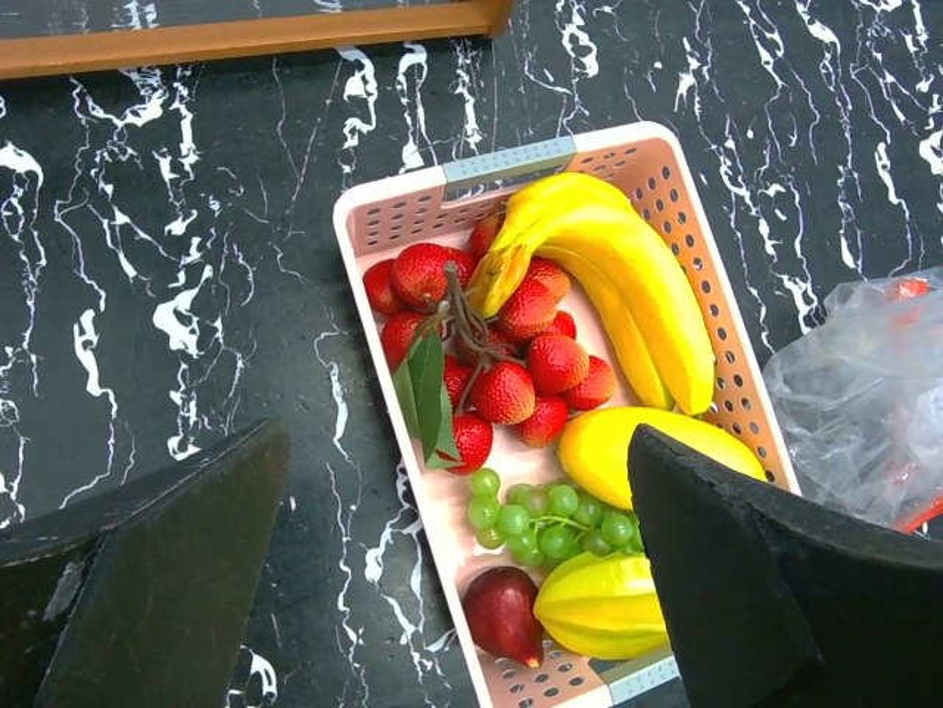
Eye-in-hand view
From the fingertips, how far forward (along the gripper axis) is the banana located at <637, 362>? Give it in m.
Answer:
~0.159 meters
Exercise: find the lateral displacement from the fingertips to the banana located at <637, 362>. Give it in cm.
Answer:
Right by 11.5 centimeters
